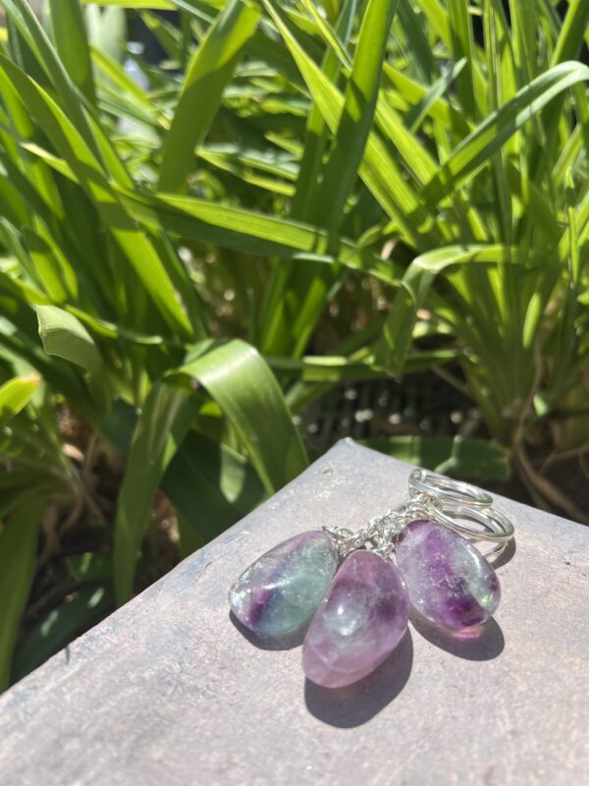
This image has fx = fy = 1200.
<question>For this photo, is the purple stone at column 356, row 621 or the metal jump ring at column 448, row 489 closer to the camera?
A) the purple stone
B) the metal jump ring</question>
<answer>A</answer>
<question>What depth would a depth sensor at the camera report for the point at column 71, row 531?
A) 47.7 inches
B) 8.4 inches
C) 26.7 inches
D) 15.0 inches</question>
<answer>D</answer>
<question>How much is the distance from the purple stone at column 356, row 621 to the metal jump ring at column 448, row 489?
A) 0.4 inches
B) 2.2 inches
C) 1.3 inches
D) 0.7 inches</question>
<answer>B</answer>
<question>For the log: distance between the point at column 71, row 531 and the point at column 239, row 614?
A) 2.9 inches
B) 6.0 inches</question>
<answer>B</answer>
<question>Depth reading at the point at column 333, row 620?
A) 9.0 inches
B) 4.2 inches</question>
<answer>A</answer>
